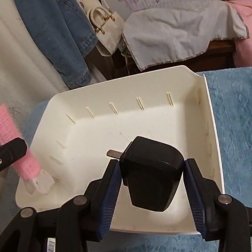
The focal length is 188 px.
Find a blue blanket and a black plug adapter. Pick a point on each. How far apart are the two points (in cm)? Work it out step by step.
Blue blanket: at (250, 119), depth ≈ 29.4 cm
Black plug adapter: at (150, 174), depth ≈ 10.9 cm
Gap in the image plane ≈ 17.3 cm
Depth gap = 29.4 - 10.9 = 18.5 cm
Distance = sqrt(gap in the image plane^2 + depth gap^2) = sqrt(17.3^2 + 18.5^2) = 25.3 cm
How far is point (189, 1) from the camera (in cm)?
78.5
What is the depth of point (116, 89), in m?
0.34
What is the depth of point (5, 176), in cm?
38.8
